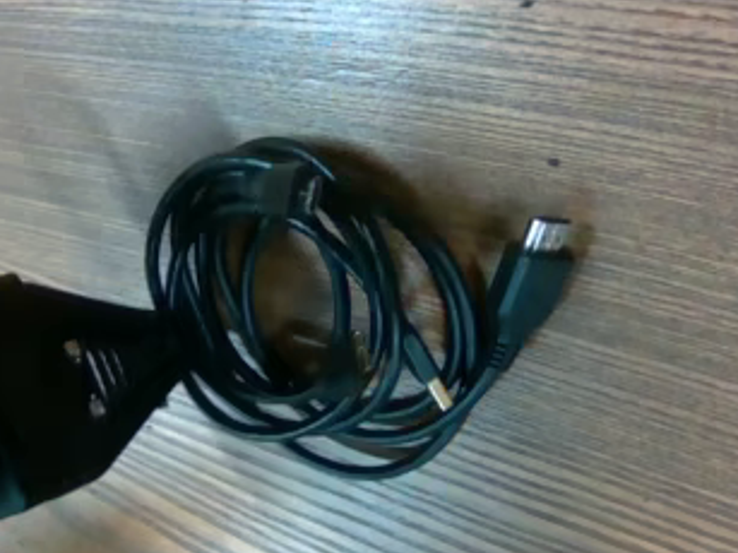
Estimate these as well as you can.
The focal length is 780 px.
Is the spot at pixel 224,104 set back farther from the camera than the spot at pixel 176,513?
No.
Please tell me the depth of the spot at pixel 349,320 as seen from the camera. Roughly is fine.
27 cm.
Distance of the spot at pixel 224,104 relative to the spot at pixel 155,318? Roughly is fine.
8 cm.
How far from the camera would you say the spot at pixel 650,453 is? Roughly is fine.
25 cm.
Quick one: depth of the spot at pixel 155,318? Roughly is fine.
28 cm.
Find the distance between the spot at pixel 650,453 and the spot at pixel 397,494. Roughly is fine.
10 cm.
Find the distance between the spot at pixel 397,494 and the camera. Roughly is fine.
30 cm.
